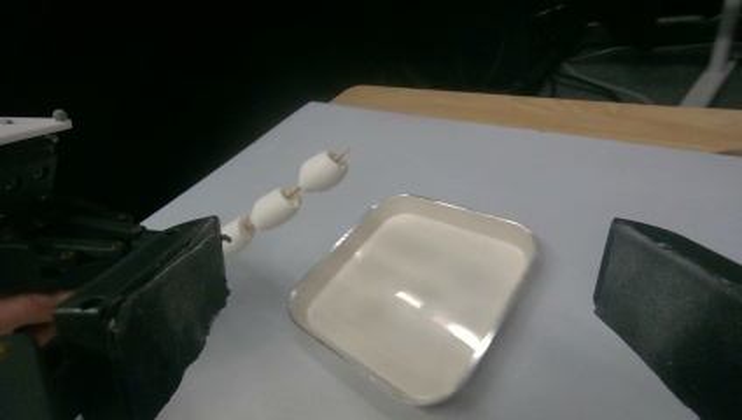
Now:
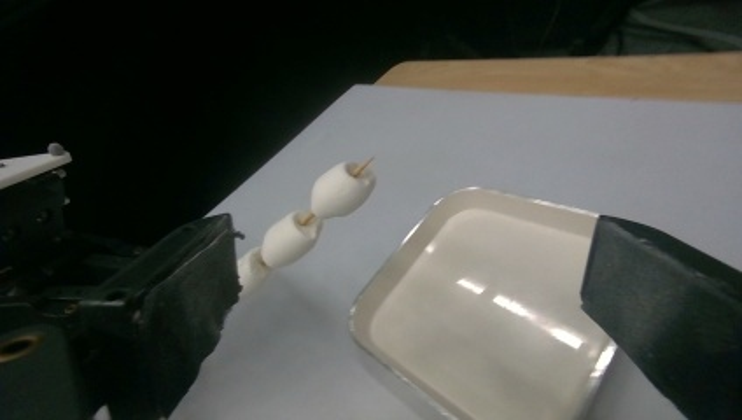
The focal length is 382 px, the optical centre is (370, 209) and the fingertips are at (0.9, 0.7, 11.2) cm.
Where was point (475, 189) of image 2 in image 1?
[407, 196]
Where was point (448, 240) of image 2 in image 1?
[381, 240]
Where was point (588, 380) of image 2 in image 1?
[471, 359]
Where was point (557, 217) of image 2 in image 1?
[474, 222]
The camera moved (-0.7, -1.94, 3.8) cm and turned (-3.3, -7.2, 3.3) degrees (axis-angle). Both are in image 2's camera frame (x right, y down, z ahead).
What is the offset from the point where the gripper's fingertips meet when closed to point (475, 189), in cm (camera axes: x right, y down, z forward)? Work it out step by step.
Match in image 1: (407, 196)
Lens distortion: small
With the camera's turn undone = (407, 196) rotated by (3.3, 7.2, -3.3) degrees = (455, 170)
Disparity in x = 455 - 475 = -20 px
Pixels from centre = 455 - 370 = 85 px
Depth = (focal length · move right - pixels from centre · move ahead) / disparity = (382 · (-0.7) - 85 · 3.8) / (-20) = (-267.4 - 323) / (-20) = -590.4 / (-20) = 29.5 cm
Right of the camera = (x - centre x) · depth / focal length = (475 - 370) · 29.5 / 382 = 8.1 cm
Down from the camera = (y - centre y) · depth / focal length = (189 - 209) · 29.5 / 382 = -1.5 cm
From the fingertips = (right, down, depth) - fingertips = (8.1, -1.5, 29.5) - (0.9, 0.7, 11.2) = (7.2, -2.2, 18.3) cm
Would the fingertips close on that exact spot? no
